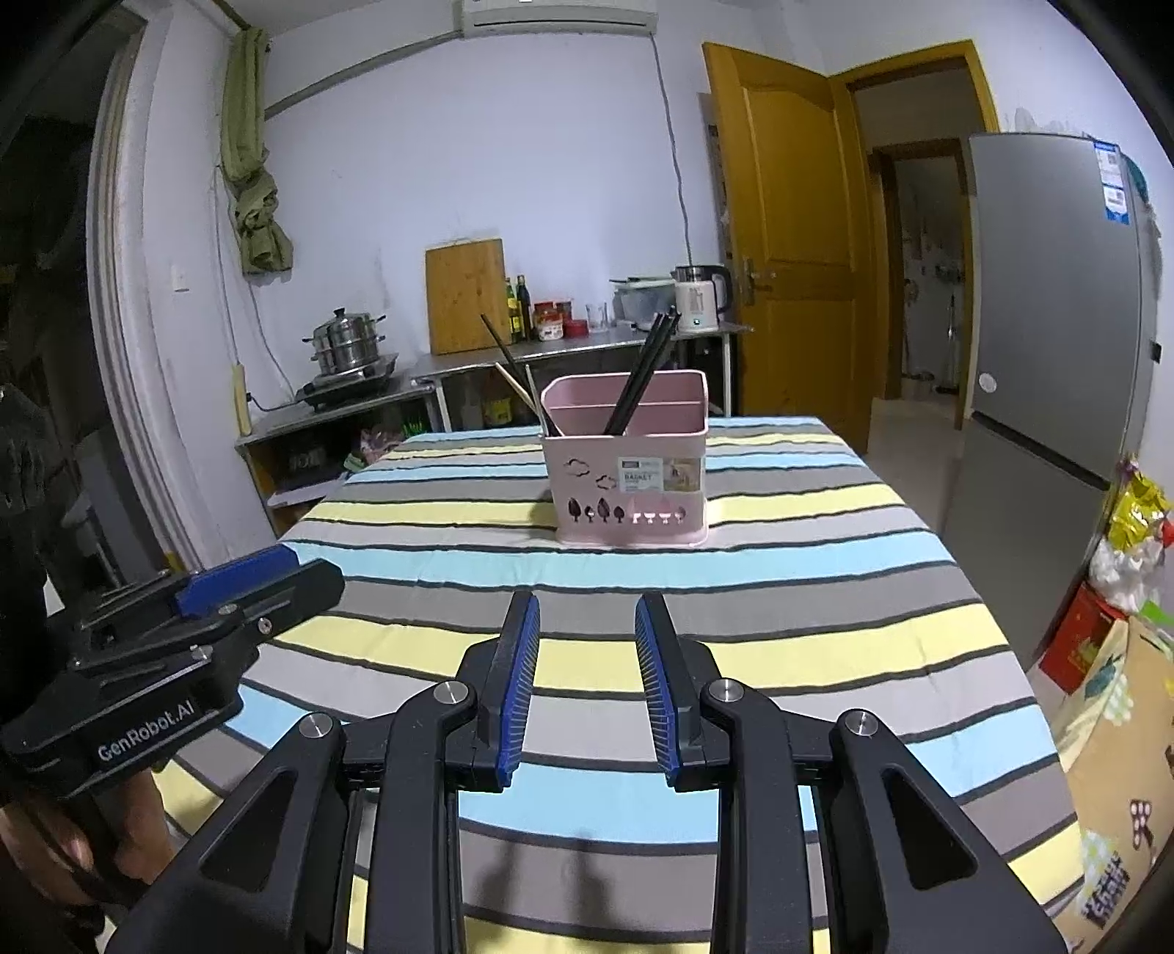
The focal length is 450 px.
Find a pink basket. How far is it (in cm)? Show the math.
Location: (633, 488)
Endpoints: (546, 461), (705, 458)
Size in the image = sqrt((705 - 546)^2 + (461 - 458)^2) = 159 px
Real size: about 13.8 cm
Distance from the camera = focal length * real size / size in the image = 450 * 13.8 / 159 = 39.1 cm
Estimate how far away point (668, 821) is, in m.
0.186
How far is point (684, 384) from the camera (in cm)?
42.6
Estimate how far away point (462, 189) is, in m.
1.463
